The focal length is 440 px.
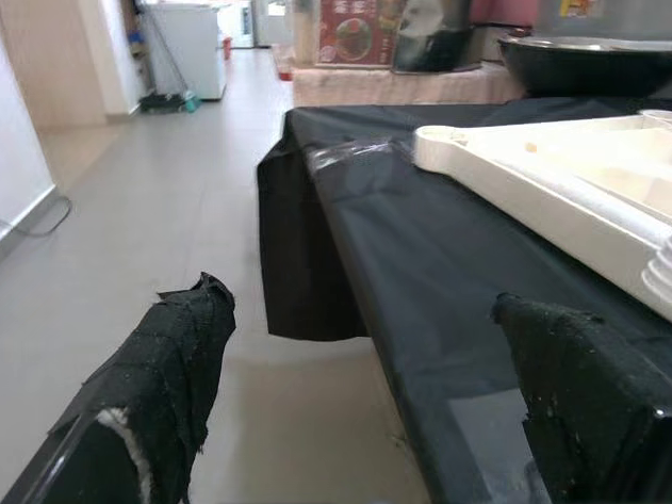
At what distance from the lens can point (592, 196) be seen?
0.295m

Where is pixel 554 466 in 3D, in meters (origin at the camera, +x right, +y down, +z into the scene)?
(0.040, 0.039, 0.079)

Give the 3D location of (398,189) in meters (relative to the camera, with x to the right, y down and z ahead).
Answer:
(0.057, -0.057, 0.394)

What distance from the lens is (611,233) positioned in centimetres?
26.7

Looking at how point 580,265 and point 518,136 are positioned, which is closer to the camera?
point 580,265

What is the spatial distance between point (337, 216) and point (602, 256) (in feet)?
0.624

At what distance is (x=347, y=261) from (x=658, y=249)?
0.612 feet

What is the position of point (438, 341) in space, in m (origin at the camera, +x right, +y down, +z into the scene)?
(0.054, 0.048, 0.229)

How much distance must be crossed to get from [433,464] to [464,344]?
0.071 meters

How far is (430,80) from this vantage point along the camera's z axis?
0.981 metres

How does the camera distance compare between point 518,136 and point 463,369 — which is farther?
point 518,136

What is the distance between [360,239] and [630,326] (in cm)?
17.5

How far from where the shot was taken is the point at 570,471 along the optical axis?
74 mm

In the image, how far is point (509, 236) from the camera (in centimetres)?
32.6

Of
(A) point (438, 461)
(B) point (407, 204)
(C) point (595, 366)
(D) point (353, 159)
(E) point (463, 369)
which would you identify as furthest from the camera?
(D) point (353, 159)

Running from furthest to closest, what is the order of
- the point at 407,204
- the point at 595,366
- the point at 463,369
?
1. the point at 407,204
2. the point at 463,369
3. the point at 595,366

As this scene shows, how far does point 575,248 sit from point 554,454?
0.819 feet

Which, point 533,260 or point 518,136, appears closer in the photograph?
point 533,260

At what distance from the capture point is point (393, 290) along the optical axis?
26.7cm

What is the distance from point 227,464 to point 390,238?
720 millimetres

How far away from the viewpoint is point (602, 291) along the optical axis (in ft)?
0.880

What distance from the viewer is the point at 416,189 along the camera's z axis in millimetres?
395

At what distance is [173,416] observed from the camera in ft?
0.233
